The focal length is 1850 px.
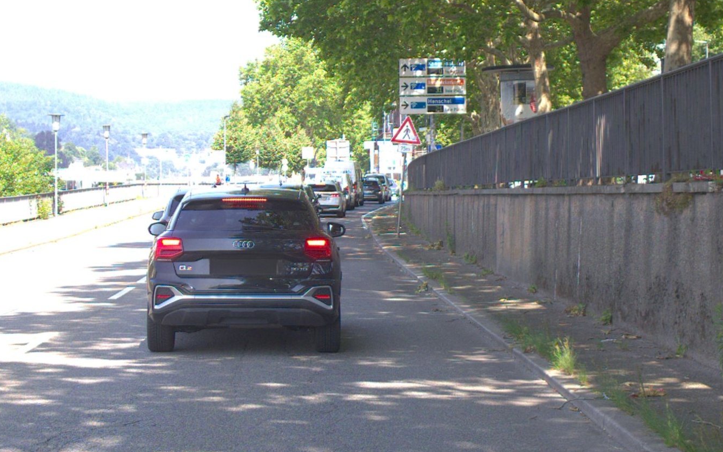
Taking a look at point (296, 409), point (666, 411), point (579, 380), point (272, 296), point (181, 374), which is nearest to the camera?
point (666, 411)

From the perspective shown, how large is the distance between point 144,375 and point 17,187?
55.9 metres

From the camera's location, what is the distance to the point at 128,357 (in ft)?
54.0

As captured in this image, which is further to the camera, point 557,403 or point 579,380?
point 579,380

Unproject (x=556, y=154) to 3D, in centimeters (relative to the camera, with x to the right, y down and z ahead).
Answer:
(273, -99, 2609)

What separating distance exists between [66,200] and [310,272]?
58.2 metres

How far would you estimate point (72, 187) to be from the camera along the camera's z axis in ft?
256

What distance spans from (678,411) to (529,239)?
52.6 feet

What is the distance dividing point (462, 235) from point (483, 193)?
5.40 m

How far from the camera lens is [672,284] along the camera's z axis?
1659cm

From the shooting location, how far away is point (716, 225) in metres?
14.9

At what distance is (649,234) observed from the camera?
58.4ft

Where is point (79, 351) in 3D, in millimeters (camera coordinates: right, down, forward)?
(-2567, 1132, 16831)

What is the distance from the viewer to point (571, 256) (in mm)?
23167

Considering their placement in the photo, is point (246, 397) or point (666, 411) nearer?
point (666, 411)

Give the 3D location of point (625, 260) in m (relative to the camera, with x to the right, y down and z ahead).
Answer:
(2.71, 0.35, 19.08)

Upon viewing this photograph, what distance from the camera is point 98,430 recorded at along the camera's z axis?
38.3 ft

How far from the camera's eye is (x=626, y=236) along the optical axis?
19075 millimetres

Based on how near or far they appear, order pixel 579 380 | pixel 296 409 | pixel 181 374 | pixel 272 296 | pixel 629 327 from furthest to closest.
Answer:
pixel 629 327
pixel 272 296
pixel 181 374
pixel 579 380
pixel 296 409

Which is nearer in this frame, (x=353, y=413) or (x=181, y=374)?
(x=353, y=413)

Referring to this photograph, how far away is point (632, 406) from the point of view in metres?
12.0

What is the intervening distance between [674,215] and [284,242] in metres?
3.49

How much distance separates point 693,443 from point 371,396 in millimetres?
4126
